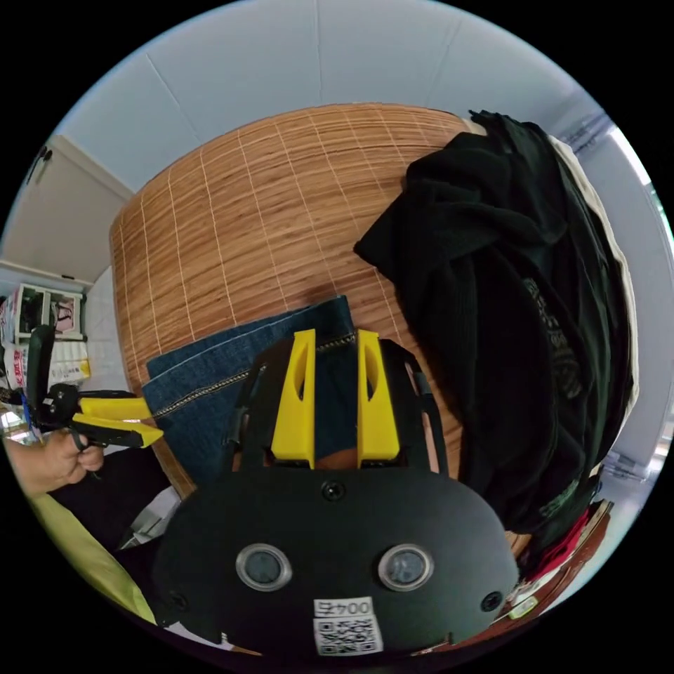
How far is the mat @ (246, 225) located from the black clothes @ (505, 316), in inches? Leave out the unit. 11.0
the mat @ (246, 225) further than 4 in from cam
True or false? True
How far is the surface at (304, 318) located from the dark blue jeans @ (210, 393), in inches? Leave out the unit. 5.4
Of the black clothes @ (505, 316) and the dark blue jeans @ (210, 393), which one is farther from the camera? dark blue jeans
Measure the surface at (190, 408) to the surface at (382, 206), straight line. (in inches) Leave out the unit. 12.9
